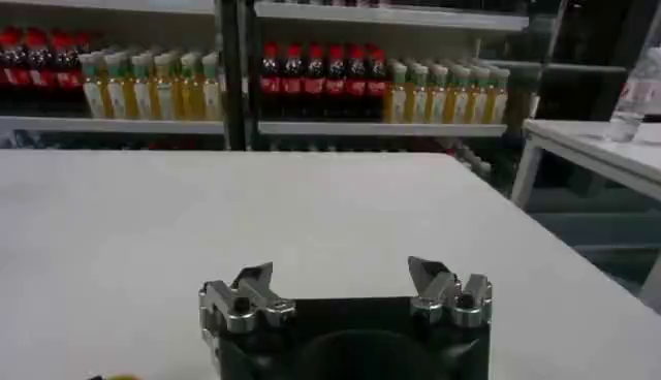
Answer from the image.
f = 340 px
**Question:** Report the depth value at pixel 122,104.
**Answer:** 109.5 cm

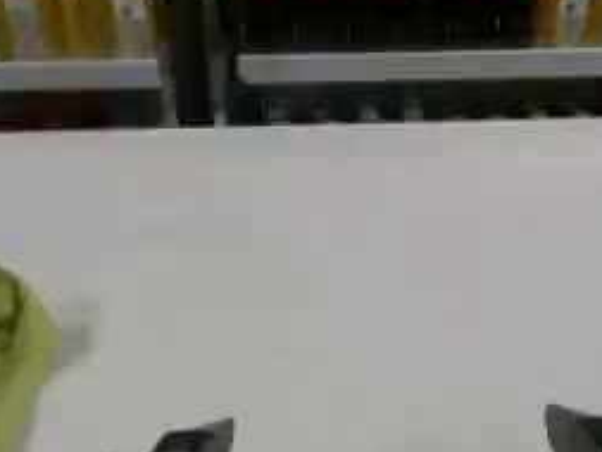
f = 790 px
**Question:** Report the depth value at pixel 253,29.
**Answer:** 114.9 cm

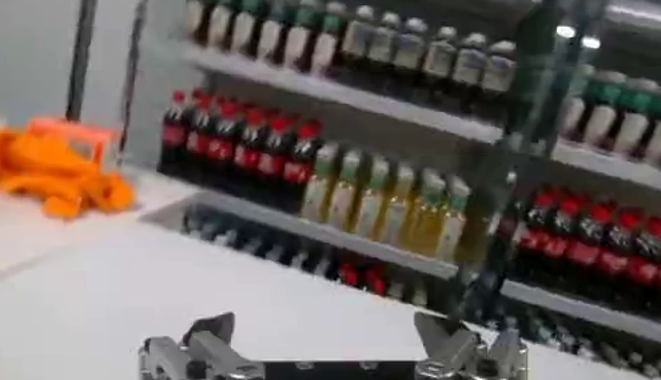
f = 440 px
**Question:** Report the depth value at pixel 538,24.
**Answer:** 113.2 cm

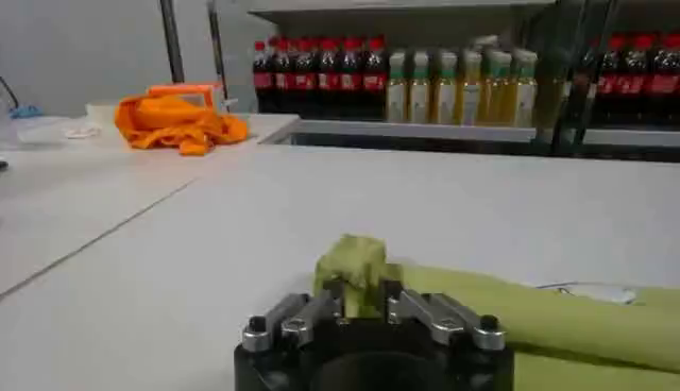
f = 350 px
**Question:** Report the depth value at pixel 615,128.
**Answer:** 96.3 cm

